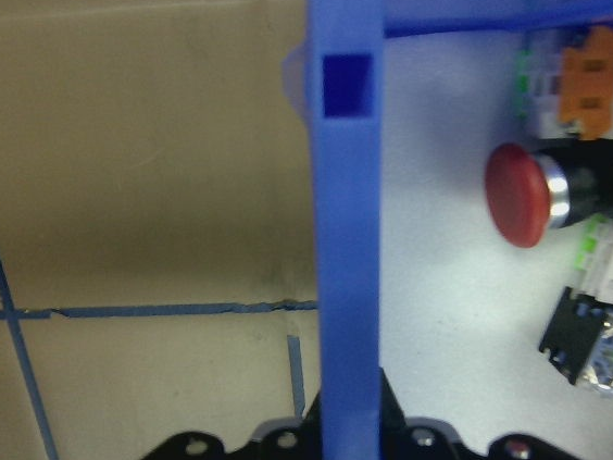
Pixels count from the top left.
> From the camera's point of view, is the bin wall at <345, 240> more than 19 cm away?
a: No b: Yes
a: No
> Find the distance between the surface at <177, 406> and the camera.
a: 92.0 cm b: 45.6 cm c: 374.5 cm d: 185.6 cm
b: 45.6 cm
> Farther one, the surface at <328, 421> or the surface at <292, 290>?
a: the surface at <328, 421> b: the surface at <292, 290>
b: the surface at <292, 290>
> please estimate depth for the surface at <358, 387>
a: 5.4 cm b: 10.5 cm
b: 10.5 cm
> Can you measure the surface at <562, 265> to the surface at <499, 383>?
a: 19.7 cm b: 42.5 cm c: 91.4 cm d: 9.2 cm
d: 9.2 cm
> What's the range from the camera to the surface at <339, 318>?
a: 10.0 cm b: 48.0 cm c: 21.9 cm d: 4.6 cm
a: 10.0 cm
